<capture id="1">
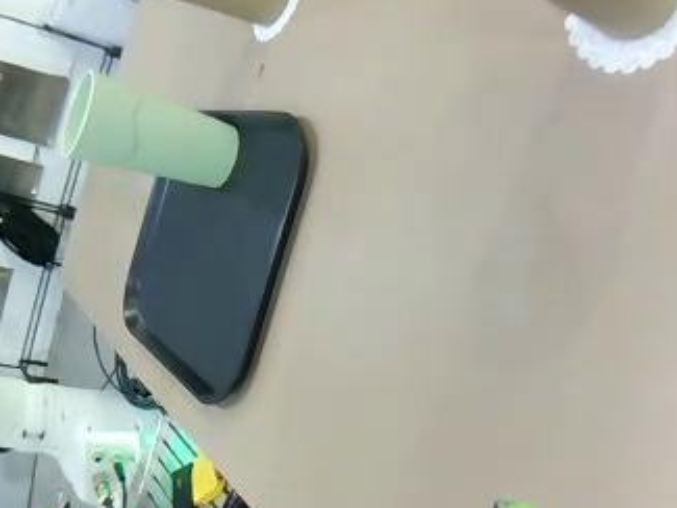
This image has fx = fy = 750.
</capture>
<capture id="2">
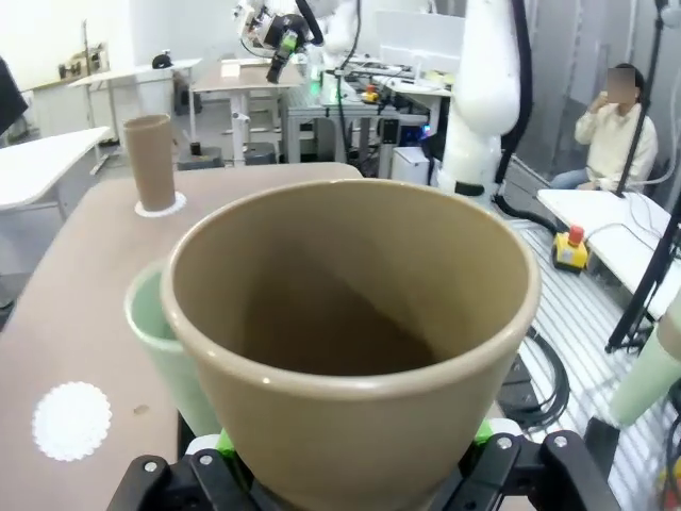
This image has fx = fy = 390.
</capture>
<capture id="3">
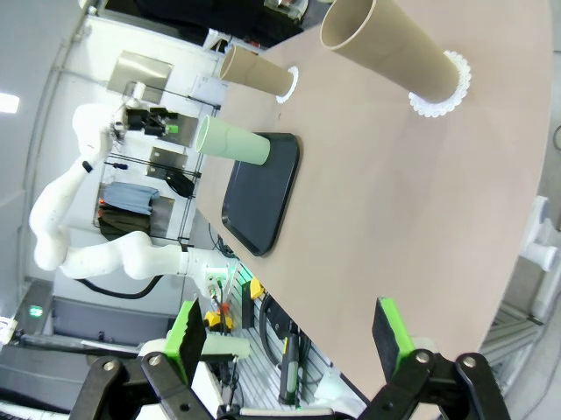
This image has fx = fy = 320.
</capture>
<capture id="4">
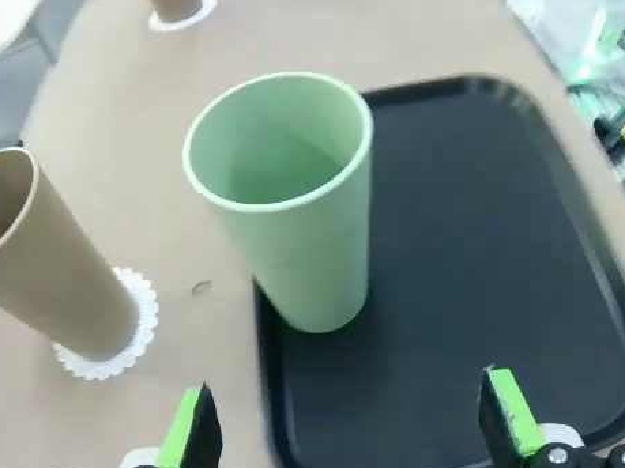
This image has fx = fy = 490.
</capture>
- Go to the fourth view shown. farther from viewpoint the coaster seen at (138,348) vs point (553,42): point (553,42)
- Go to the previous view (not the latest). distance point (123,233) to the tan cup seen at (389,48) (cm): 435.3
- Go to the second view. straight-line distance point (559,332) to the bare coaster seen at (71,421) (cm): 77.2
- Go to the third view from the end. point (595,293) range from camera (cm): 74.4
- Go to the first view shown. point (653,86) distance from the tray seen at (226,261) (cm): 43.9
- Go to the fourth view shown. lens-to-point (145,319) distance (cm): 36.1
